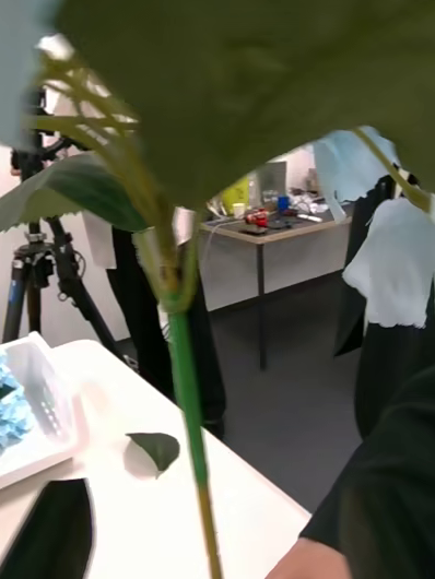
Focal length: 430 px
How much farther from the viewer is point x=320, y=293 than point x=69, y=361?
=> My estimate is 2.25 metres.
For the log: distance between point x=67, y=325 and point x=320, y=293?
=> 1.81 metres
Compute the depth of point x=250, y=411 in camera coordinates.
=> 1.96 metres from the camera.
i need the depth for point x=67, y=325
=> It's 2.45 metres away.
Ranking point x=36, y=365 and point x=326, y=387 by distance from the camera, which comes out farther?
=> Point x=326, y=387, it's more distant.
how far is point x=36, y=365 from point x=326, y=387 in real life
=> They're about 1.57 metres apart.
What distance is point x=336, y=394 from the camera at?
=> 2.01 metres or so.
